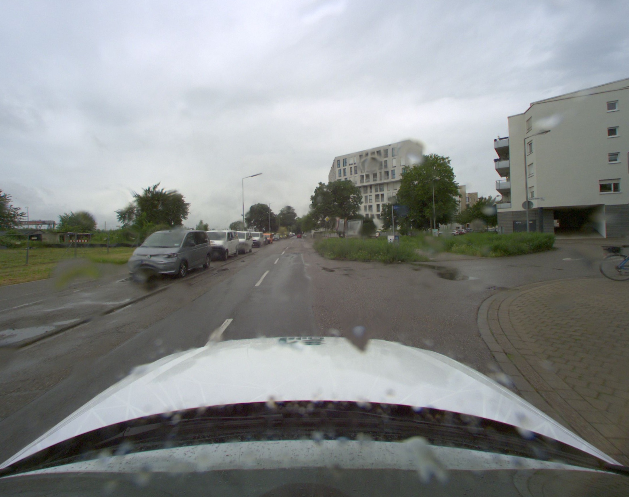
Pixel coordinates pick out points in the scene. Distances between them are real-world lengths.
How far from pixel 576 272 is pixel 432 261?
530 cm

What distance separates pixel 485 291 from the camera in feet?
23.5

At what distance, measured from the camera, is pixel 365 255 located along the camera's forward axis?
1547 cm

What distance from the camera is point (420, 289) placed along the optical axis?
24.6 feet

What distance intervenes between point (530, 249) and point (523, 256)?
98.7 inches

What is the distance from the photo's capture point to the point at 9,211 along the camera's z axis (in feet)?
194

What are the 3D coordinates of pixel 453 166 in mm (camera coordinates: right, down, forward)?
(25262, -14817, 51871)

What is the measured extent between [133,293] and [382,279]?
24.8ft

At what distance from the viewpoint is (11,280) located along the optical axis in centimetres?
951

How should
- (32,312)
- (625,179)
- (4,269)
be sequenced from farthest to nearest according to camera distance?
1. (625,179)
2. (4,269)
3. (32,312)

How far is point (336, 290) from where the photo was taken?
747 centimetres

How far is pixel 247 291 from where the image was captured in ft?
24.0

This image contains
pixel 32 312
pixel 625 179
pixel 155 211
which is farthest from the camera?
pixel 155 211

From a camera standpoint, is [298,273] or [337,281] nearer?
[337,281]

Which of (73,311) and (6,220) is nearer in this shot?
(73,311)

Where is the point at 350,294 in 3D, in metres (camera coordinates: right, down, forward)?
(0.84, 1.09, 6.94)

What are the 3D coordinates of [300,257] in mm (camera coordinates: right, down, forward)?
(-956, 568, 17760)

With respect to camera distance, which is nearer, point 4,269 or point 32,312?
point 32,312

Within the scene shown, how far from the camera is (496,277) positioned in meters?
8.93

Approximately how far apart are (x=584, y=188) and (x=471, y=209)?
14.1 meters

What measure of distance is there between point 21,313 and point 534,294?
1137cm

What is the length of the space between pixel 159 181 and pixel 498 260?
178 feet

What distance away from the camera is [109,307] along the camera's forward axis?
6.28 meters
